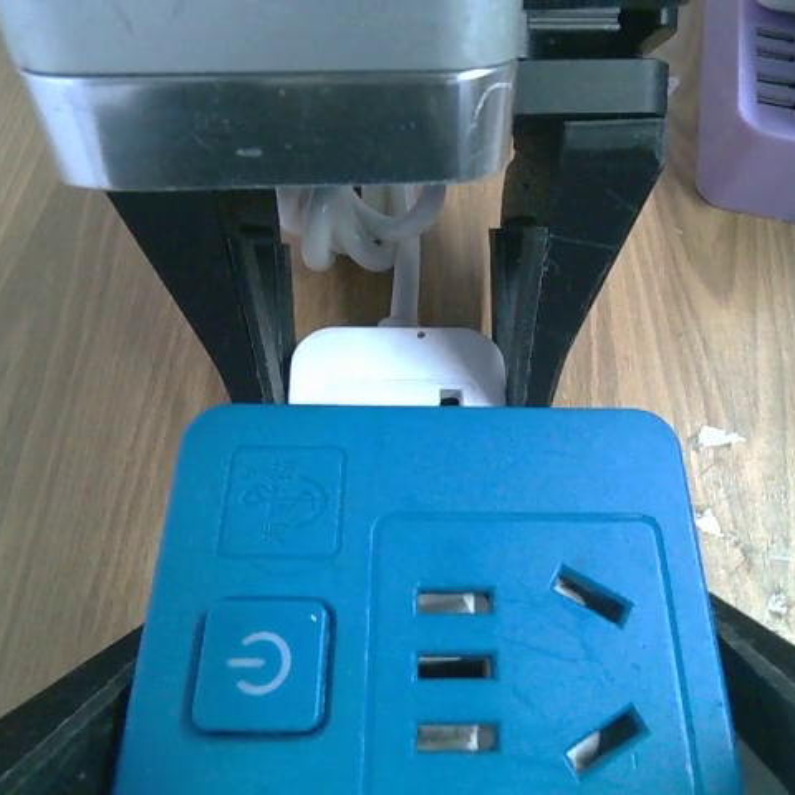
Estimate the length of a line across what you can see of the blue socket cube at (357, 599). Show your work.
Real size ≈ 6.0 cm
Endpoints: (151, 599), (709, 599)
Apparent size = 709 − 151 = 558 px
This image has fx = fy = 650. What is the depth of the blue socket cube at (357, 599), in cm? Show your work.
Distance = focal length × real size / apparent size = 650 × 6.0 / 558 = 7.0 cm
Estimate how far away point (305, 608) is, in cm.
6.8
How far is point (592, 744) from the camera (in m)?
0.065
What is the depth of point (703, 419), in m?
0.179
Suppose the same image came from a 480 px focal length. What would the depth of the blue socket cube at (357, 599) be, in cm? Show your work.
Distance = focal length × real size / apparent size = 480 × 6.0 / 558 = 5.2 cm
